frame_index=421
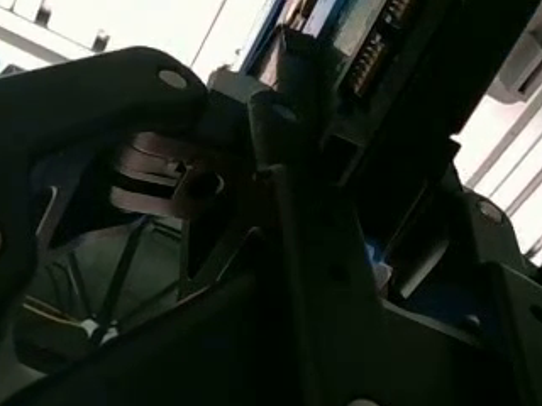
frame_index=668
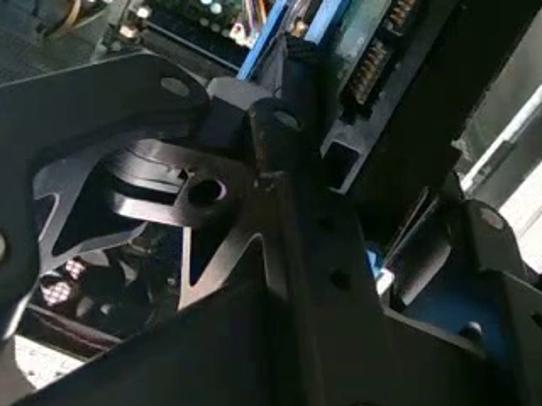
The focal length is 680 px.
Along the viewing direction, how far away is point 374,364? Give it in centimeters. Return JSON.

{"value_cm": 7.3}

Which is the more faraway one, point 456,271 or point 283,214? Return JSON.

{"value": "point 456,271"}

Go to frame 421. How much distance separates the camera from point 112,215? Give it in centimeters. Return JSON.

{"value_cm": 10.8}

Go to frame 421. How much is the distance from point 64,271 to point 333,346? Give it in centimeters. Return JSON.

{"value_cm": 165.4}

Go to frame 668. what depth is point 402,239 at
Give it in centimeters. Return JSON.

{"value_cm": 12.7}

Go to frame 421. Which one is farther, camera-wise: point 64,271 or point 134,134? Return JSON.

{"value": "point 64,271"}

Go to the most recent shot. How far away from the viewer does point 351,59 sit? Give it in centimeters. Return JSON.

{"value_cm": 12.9}

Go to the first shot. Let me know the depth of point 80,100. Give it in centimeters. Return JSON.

{"value_cm": 9.5}

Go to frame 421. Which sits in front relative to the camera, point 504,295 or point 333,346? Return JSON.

{"value": "point 333,346"}

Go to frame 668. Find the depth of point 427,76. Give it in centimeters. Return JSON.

{"value_cm": 11.3}

